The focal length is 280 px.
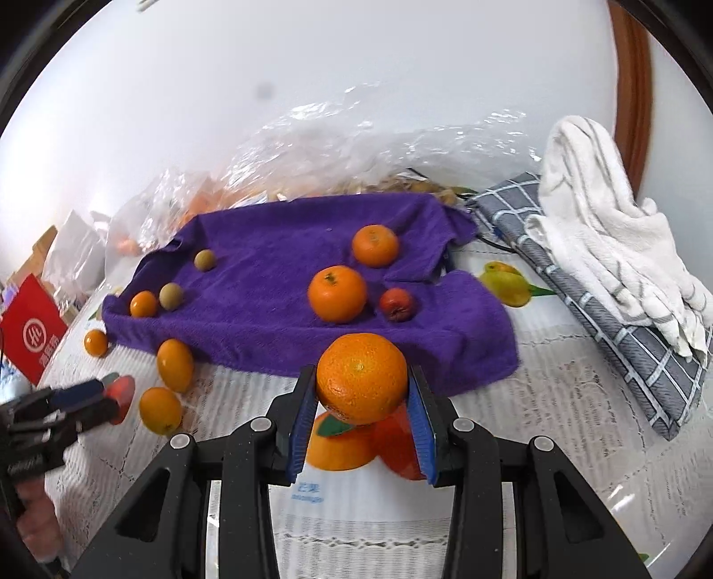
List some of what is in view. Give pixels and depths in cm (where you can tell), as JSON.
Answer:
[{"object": "small red fruit", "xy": [397, 303], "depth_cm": 18.8}, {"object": "grey checked cloth", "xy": [592, 307], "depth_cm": 15.8}, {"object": "white towel", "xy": [615, 249]}, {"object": "purple towel", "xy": [276, 329], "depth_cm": 15.8}, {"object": "red box", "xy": [31, 329]}, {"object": "fruit-printed tablecloth", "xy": [557, 423], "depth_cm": 12.6}]

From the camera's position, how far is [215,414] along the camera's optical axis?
0.156 meters

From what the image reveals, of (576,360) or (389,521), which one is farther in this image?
(576,360)

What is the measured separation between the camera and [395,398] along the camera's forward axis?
105 mm

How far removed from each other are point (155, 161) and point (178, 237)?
0.264 meters

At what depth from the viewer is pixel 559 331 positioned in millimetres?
175

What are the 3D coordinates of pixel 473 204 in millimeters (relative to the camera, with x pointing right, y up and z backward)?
(131, 116, -290)

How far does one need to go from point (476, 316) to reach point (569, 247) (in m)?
0.129

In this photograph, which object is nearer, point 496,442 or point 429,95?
point 496,442

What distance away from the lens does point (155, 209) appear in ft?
1.075

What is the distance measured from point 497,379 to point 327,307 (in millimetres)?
122

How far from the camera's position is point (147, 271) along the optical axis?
0.249m

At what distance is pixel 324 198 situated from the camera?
30.4cm

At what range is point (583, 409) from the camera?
12.6cm

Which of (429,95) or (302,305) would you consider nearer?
(302,305)

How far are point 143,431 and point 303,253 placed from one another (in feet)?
0.747

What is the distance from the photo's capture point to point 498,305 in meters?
0.159

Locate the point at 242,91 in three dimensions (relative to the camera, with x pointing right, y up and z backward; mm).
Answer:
(-183, 325, -297)
